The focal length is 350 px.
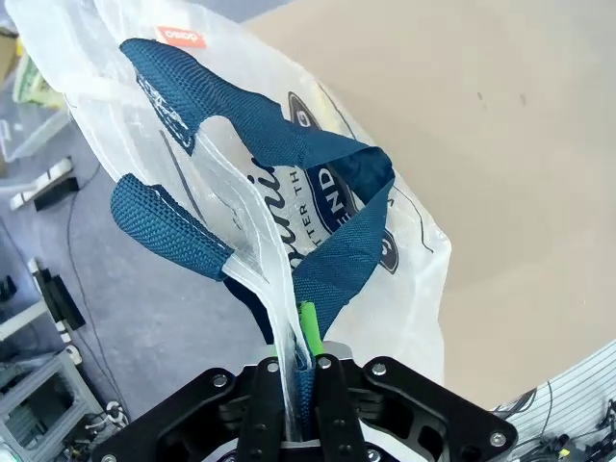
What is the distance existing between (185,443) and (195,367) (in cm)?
153.4

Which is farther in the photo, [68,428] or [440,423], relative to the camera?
[68,428]

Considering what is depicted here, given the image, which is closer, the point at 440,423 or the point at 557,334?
the point at 440,423

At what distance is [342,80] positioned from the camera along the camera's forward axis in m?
0.338

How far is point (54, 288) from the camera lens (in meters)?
1.362

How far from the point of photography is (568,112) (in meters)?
0.324

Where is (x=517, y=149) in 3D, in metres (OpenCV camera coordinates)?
(0.234, -0.112, 0.343)

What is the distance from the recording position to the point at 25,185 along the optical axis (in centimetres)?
124.8

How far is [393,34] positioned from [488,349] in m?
0.404

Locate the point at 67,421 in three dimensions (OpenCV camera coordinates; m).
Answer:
(-1.218, 0.859, 1.253)

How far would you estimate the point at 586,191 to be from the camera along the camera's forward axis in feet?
1.139

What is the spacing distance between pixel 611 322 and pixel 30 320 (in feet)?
6.970

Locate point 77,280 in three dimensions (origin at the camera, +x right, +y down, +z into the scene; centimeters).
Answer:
(-112.4, 15.8, 137.9)

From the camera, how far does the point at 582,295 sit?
383 millimetres

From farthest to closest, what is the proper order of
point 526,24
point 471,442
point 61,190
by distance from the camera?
point 61,190 > point 526,24 > point 471,442

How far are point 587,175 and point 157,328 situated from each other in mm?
1569

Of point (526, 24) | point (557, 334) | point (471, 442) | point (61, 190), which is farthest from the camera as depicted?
point (61, 190)

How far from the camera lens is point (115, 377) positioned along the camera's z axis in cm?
150.8

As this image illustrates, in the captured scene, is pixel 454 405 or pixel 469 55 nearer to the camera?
pixel 454 405

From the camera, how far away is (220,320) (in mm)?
1380

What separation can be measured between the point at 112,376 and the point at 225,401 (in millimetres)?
1851

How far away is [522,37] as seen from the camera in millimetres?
306

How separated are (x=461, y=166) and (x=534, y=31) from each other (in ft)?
0.683
